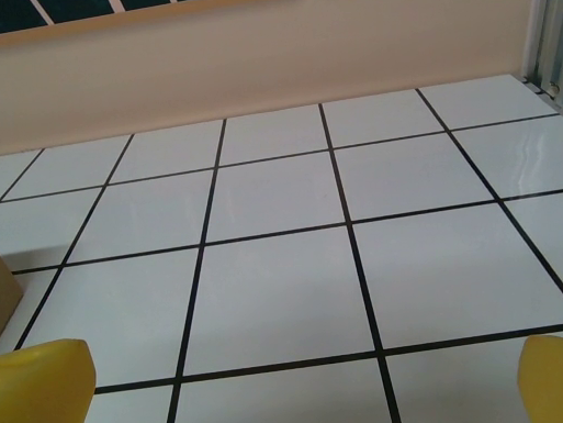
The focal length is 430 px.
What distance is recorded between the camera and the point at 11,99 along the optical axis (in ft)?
1.56

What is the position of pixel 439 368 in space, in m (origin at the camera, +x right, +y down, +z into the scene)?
(0.072, 0.072, 0.197)

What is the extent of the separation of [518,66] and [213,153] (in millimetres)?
346

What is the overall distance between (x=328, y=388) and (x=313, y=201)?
144mm

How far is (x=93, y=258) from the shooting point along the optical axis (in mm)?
304

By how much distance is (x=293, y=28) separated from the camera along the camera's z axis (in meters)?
0.44

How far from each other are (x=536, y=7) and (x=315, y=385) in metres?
0.44

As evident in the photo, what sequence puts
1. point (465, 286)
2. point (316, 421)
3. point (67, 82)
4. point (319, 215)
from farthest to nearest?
point (67, 82) > point (319, 215) > point (465, 286) > point (316, 421)

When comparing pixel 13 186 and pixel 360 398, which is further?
pixel 13 186

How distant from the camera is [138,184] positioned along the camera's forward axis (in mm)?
376

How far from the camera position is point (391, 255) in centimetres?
25.8

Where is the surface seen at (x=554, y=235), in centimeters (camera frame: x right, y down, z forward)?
(16.0, 1.4, 24.7)

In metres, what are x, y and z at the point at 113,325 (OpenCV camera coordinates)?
(-0.096, 0.065, 0.252)

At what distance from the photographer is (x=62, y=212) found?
36.0cm

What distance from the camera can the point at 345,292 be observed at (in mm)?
241

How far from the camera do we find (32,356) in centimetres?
8.3

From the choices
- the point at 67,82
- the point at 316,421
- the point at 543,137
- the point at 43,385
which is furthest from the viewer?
the point at 67,82

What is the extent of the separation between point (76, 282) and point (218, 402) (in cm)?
14.1

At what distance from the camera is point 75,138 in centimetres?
49.9

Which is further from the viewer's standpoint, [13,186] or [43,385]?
[13,186]

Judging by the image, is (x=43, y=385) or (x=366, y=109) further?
(x=366, y=109)

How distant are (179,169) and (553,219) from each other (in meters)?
0.29

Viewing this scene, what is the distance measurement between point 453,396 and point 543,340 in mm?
118
